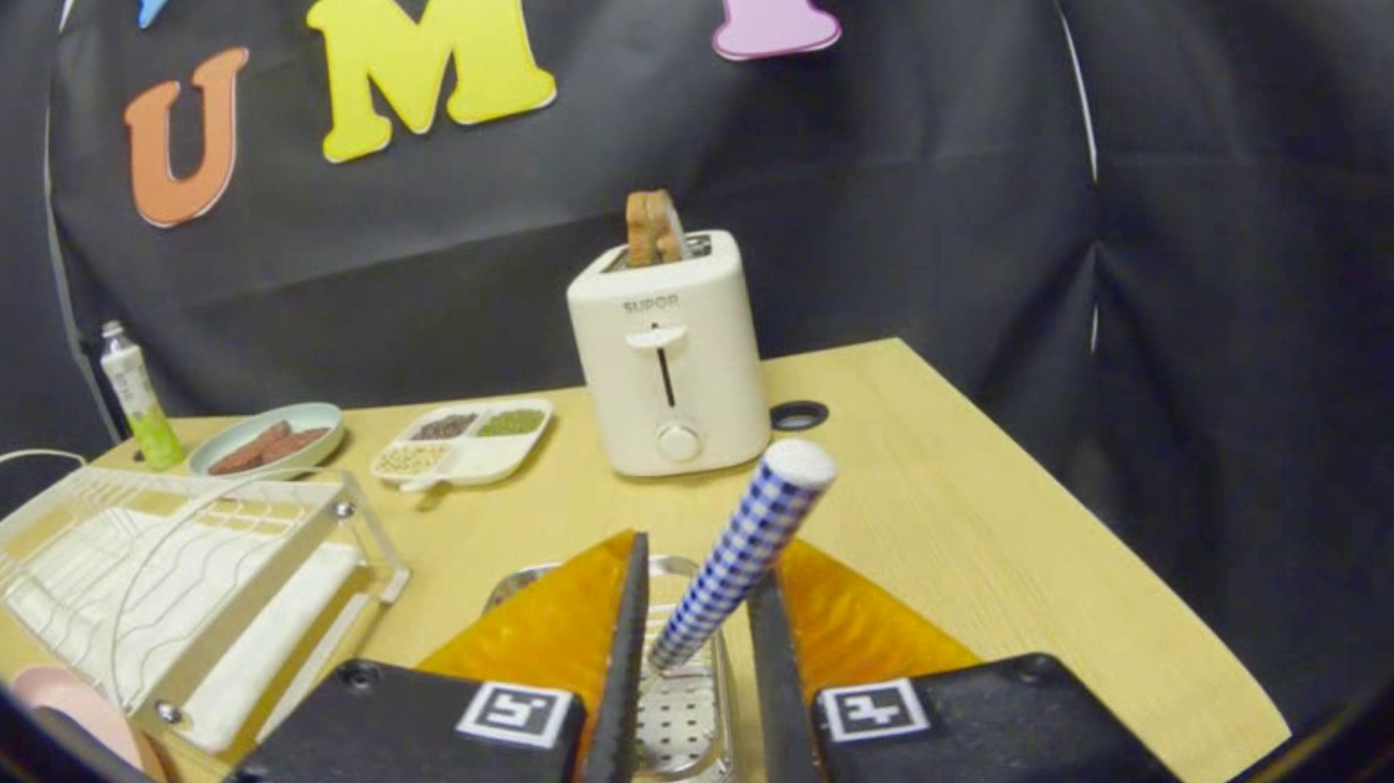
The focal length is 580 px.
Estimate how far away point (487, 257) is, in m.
0.707
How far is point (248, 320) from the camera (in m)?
0.695
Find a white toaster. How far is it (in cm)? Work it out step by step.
Pixel: (661, 318)
Opposite edges: (585, 373), (754, 341)
Span in the image = √((754 − 585)² + (373 − 341)²) = 172 px
True span ≈ 11.9 cm
Distance from the camera = focal length × true span ÷ span in the image = 580 × 11.9 ÷ 172 = 40.1 cm
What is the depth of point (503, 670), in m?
0.075
